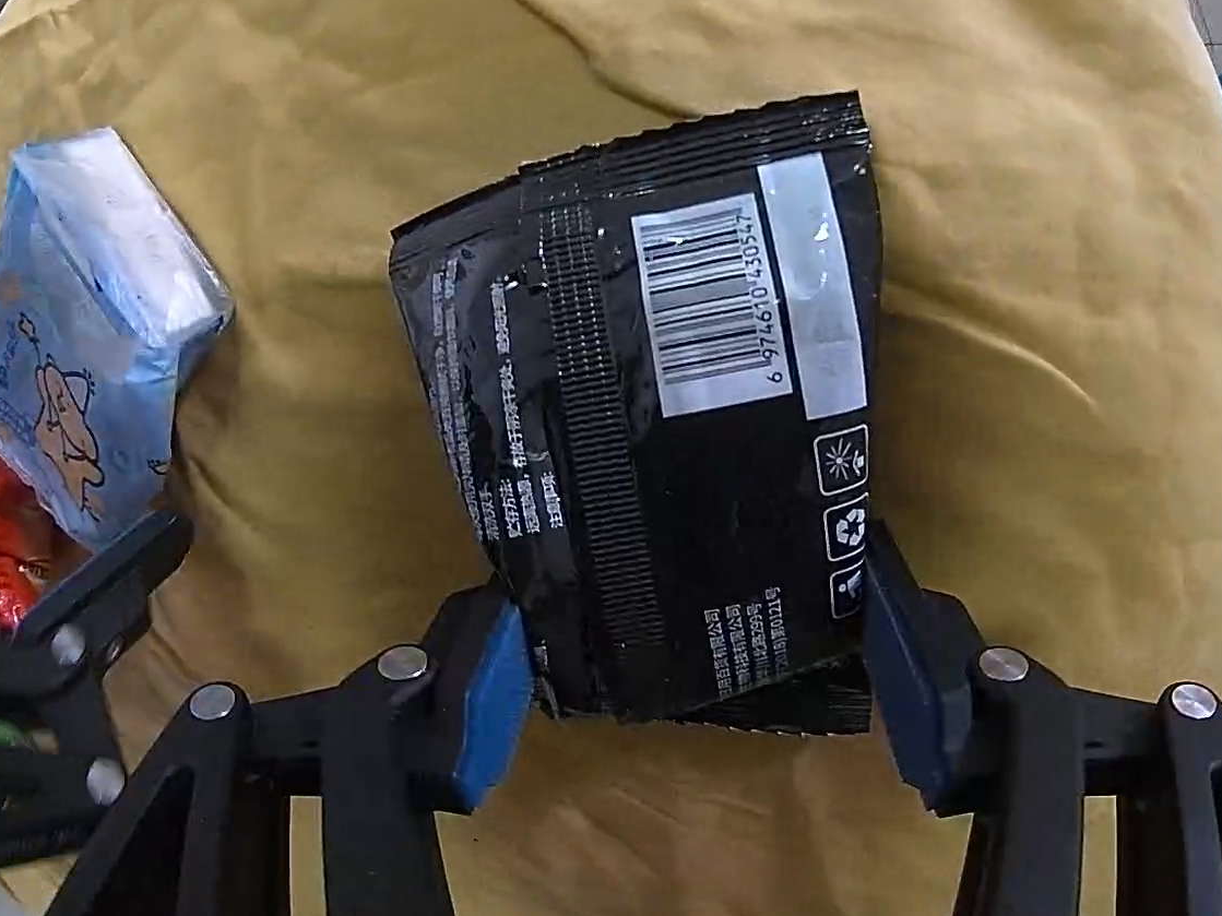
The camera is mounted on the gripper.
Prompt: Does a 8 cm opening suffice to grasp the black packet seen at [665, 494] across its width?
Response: yep

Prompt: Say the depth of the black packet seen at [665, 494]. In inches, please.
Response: 3.6

